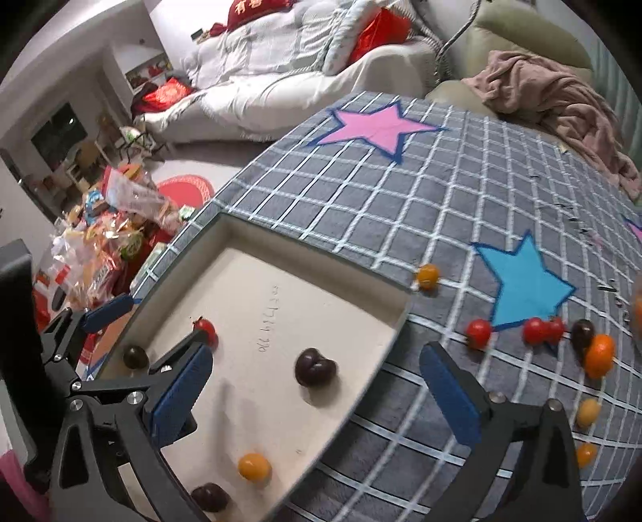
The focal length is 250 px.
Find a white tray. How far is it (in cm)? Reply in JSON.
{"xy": [275, 296], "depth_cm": 20.9}
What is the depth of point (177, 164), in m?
1.807
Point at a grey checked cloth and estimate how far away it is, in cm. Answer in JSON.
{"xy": [482, 180], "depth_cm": 23.5}
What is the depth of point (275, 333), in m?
0.190
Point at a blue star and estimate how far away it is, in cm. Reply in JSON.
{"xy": [522, 298], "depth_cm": 15.7}
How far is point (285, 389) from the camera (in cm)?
16.5
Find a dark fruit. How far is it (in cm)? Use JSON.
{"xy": [313, 370], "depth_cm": 14.7}
